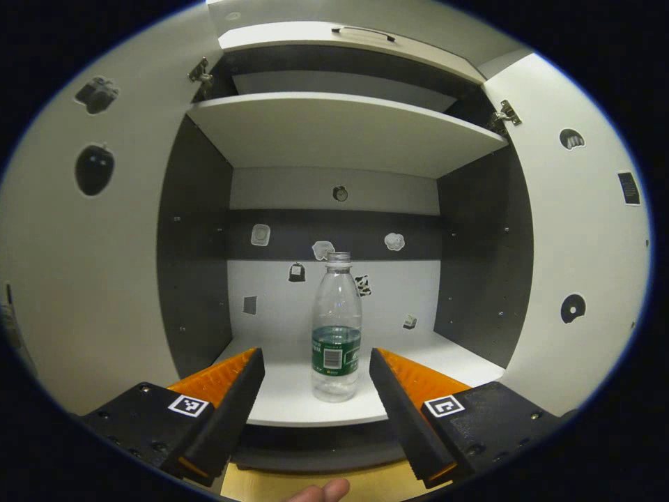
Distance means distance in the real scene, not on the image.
Prompt: How much is the distance from the spot at pixel (340, 171) to the spot at pixel (482, 369)? A rough figure will do. Tell me briefly.
Response: ~53 cm

Prompt: Could you work out the distance between the spot at pixel (159, 354) and the spot at pixel (373, 333)? A rough figure will do. Tell me briefly.
Response: Close to 43 cm.

Prompt: is the spot at pixel (196, 224) behind the spot at pixel (159, 354) depth-wise
Response: Yep.

Prompt: From this vantage point, how far off is the spot at pixel (373, 333)? A rough figure will do. Tell me briefly.
Response: It's roughly 47 cm from the lens.

